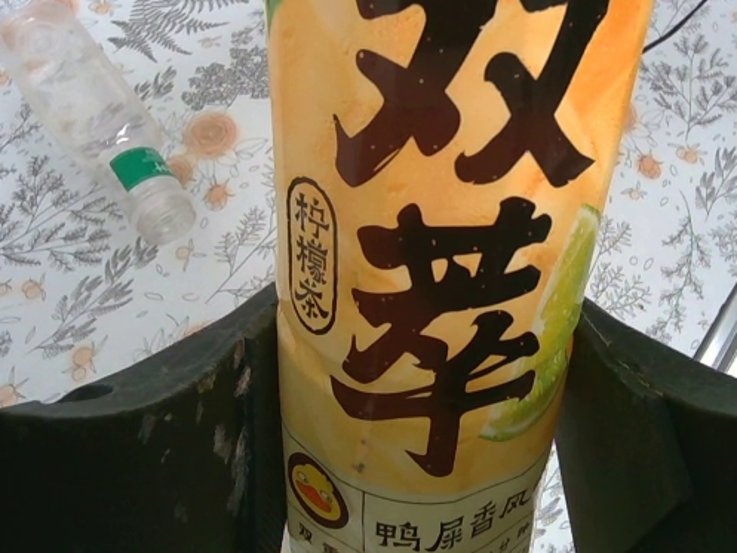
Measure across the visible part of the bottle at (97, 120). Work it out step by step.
Real span ≈ 5.9 cm
Opposite edges: (64, 147), (133, 94)
Span in the image = √((133 − 64)² + (147 − 94)²) = 87 px
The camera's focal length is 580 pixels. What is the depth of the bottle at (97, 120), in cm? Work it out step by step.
Depth = focal length × real span ÷ span in the image = 580 × 5.9 ÷ 87 = 39.3 cm
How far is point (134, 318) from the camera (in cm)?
38.6
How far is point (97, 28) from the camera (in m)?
0.487
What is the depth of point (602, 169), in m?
0.086
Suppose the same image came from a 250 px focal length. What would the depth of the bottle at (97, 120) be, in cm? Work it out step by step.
Depth = focal length × real span ÷ span in the image = 250 × 5.9 ÷ 87 = 17.0 cm
